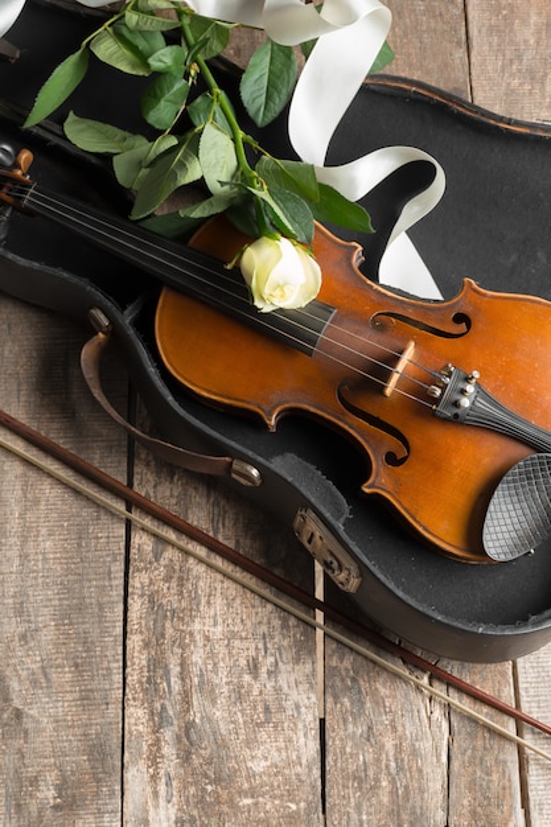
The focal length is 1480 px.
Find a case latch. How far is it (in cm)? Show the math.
Pixel: (327, 550)
Opposite edges: (296, 513), (357, 589)
Size in the image = √((357 - 296)² + (589 - 513)²) = 97 px
Physical size ≈ 7.2 cm
Depth = focal length × physical size / size in the image = 1480 × 7.2 / 97 = 109.9 cm
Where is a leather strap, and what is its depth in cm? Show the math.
Pixel: (138, 435)
Opposite edges: (81, 358), (218, 476)
Size in the image = √((218 - 81)² + (476 - 358)²) = 181 px
Physical size ≈ 13.5 cm
Depth = focal length × physical size / size in the image = 1480 × 13.5 / 181 = 110.4 cm
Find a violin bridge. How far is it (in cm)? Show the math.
Pixel: (399, 367)
Opposite edges: (385, 395), (412, 340)
Size in the image = √((412 - 385)² + (395 - 340)²) = 61 px
Physical size ≈ 4.4 cm
Depth = focal length × physical size / size in the image = 1480 × 4.4 / 61 = 106.8 cm
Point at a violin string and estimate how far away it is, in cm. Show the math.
Pixel: (181, 263)
Opposite edges: (15, 188), (431, 406)
Size in the image = √((431 - 15)² + (406 - 188)²) = 470 px
Physical size ≈ 34.8 cm
Depth = focal length × physical size / size in the image = 1480 × 34.8 / 470 = 109.6 cm
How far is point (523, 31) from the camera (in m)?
1.256
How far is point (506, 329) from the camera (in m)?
1.056
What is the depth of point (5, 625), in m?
1.148
